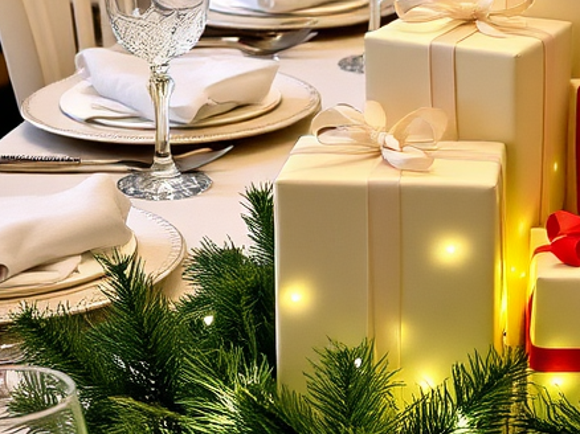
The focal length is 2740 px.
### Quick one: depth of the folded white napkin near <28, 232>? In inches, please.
81.1

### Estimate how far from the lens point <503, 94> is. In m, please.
1.815

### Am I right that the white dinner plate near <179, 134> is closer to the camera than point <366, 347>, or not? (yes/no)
No

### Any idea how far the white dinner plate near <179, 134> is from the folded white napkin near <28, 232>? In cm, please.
37.3

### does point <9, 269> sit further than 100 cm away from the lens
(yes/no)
Yes

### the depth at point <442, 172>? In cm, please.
175.7

